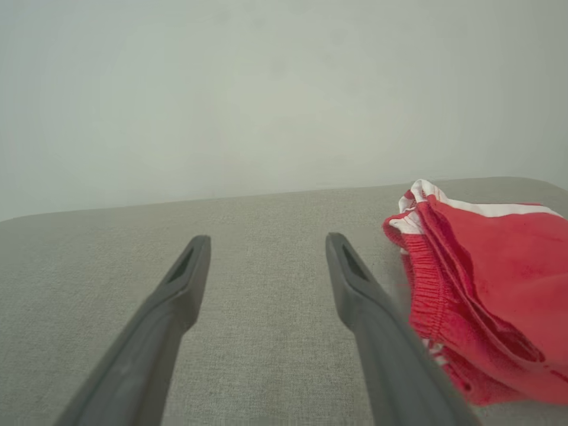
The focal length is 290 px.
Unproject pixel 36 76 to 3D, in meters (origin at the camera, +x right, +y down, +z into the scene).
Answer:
(-0.518, -0.287, 0.597)

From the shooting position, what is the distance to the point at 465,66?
51.9 centimetres

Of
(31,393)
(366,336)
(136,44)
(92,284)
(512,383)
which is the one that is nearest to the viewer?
(366,336)

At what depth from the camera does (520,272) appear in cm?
20.1

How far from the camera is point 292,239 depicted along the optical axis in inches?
13.45

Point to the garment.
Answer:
[515,284]

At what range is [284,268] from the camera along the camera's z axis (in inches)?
11.65

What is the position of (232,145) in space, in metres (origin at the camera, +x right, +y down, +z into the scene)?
(-0.108, -0.144, 0.625)

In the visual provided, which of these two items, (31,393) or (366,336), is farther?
(31,393)

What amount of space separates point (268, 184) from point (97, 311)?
0.44 meters

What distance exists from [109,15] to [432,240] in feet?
2.17

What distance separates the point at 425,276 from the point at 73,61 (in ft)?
2.40

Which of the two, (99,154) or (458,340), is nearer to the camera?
(458,340)

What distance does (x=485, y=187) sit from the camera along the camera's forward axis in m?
0.44

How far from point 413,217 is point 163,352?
20.7 centimetres

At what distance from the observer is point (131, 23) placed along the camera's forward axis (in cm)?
53.9

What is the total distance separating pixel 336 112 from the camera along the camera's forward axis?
57.6 cm

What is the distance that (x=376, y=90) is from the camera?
551 mm
